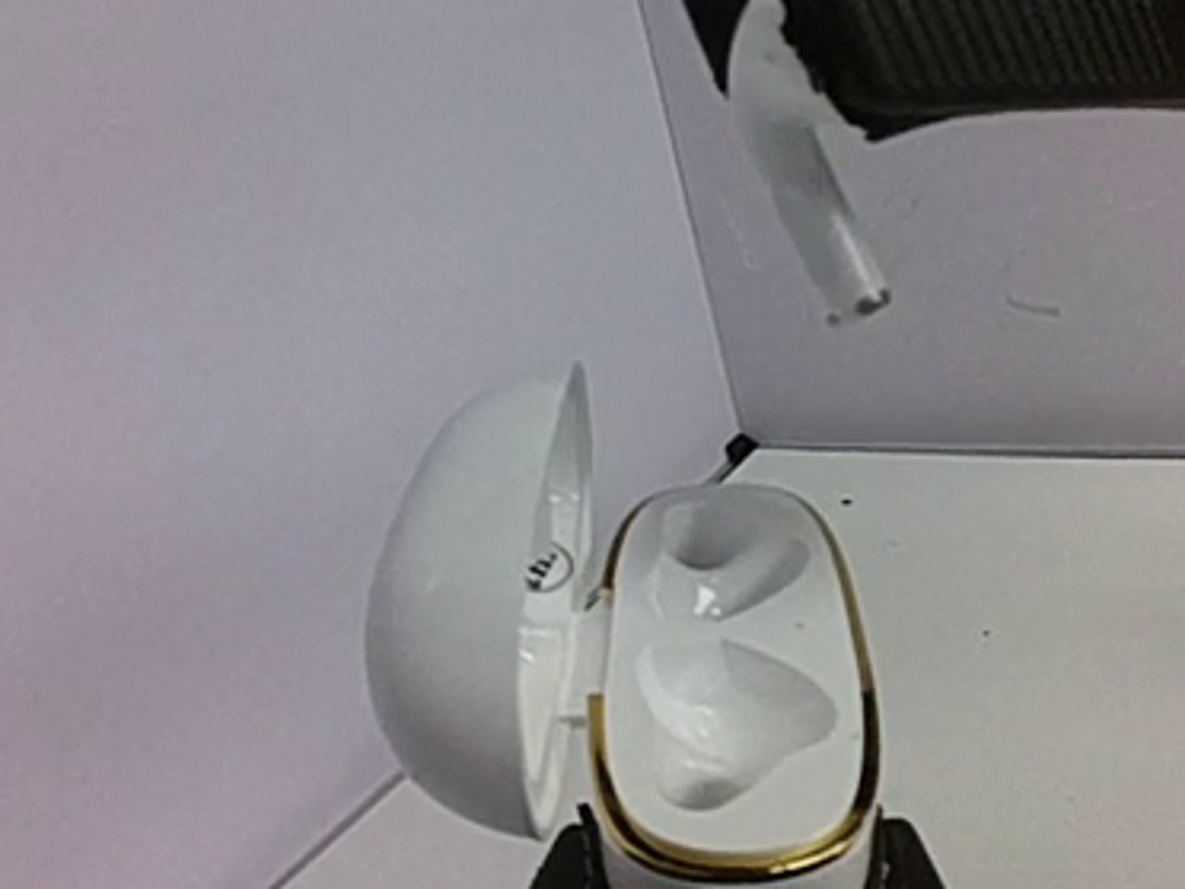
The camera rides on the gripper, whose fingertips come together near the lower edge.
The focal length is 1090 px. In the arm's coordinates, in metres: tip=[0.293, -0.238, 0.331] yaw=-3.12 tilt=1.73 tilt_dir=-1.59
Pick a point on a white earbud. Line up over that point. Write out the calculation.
White earbud: at (804, 170)
Going straight down, the gripper lands at: (737, 874)
Gap right in the picture ≈ 0.019 m
Gap up in the picture ≈ 0.018 m
Picture right, in the arm's axes = (cos(yaw), sin(yaw)) = (cos(-3.12), sin(-3.12)) = (-1.000, -0.022)
Picture up, in the arm's axes = (-sin(yaw), cos(yaw)) = (0.022, -1.000)
Move = gap right * picture right + gap up * picture up = 0.019 * (-1.000, -0.022) + 0.018 * (0.022, -1.000) = (-0.019, -0.018) m
Target = tip + move = (0.293, -0.238) + (-0.019, -0.018) = (0.274, -0.256) m
Distance to move = sqrt((-0.019)^2 + (-0.018)^2) = 0.026 m
Lined up to begin with (within 0.02 m)? 0.026 >= 0.02, so no
